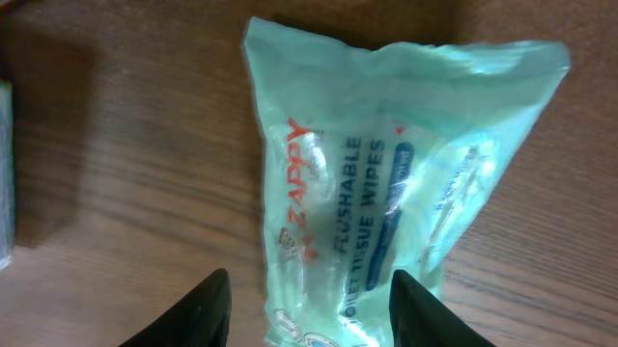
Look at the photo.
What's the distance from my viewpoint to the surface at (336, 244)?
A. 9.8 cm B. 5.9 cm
A. 9.8 cm
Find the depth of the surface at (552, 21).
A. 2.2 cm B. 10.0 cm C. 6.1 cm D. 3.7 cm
B. 10.0 cm
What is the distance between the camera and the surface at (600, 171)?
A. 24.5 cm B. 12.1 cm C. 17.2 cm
B. 12.1 cm
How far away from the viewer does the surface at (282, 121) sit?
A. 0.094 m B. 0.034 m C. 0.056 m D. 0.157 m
A. 0.094 m
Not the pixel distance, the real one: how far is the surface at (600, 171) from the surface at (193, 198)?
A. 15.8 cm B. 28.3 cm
A. 15.8 cm
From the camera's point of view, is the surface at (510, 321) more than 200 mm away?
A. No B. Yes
A. No
